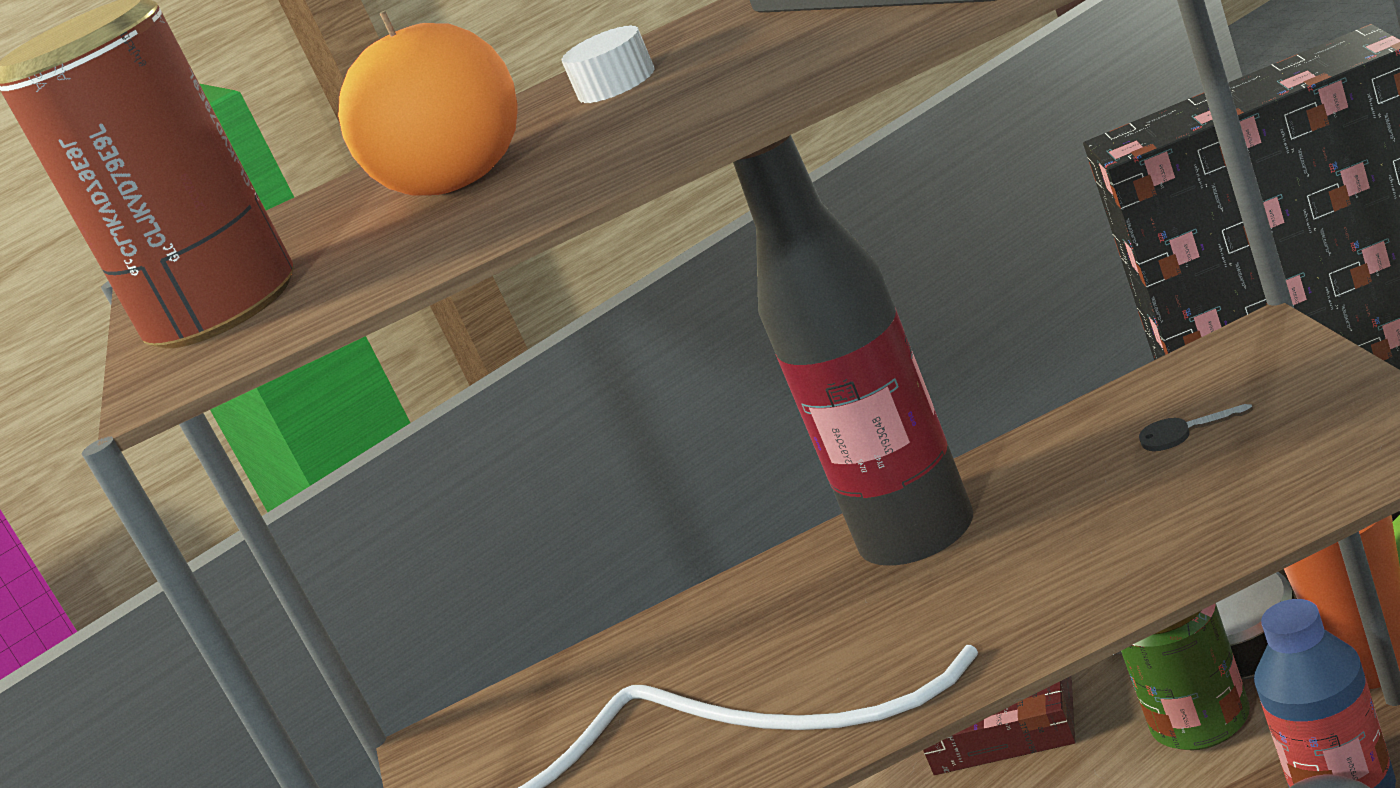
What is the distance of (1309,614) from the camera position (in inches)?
41.57

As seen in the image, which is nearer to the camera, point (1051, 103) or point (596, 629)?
point (596, 629)

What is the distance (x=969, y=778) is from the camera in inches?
49.20

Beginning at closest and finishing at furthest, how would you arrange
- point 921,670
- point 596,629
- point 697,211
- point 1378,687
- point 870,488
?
point 921,670 → point 870,488 → point 1378,687 → point 596,629 → point 697,211

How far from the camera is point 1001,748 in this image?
1.248m

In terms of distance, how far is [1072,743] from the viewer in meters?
1.239

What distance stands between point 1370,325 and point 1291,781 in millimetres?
311

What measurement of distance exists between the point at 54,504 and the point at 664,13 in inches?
55.72

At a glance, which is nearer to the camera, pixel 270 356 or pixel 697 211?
pixel 270 356

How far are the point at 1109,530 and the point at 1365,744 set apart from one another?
0.257 metres

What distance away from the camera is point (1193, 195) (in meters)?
1.201

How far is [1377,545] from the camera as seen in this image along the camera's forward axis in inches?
44.52

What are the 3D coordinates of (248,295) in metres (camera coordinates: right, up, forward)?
(-0.173, 0.038, 0.766)

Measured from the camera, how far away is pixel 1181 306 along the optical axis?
1.230 metres

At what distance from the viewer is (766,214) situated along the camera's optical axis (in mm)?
899

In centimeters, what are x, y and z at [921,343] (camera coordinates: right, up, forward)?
(18.4, 4.2, 166.4)

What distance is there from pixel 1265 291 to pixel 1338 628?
23.6 cm
